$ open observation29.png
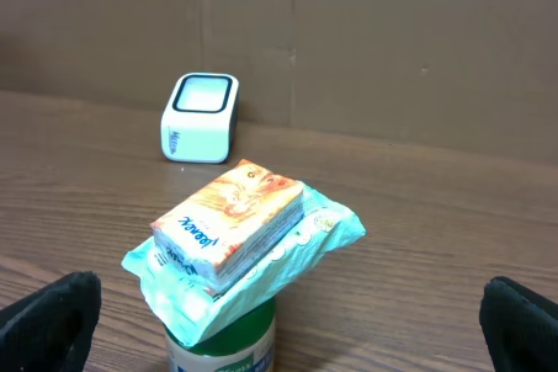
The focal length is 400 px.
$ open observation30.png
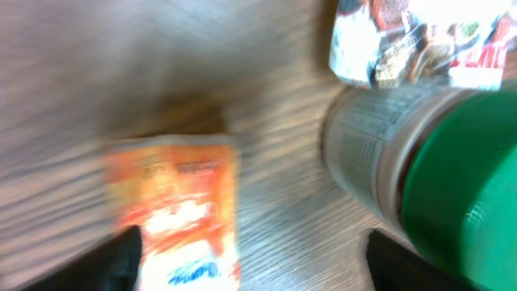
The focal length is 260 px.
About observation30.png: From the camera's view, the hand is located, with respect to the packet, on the right.
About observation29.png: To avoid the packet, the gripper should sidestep right.
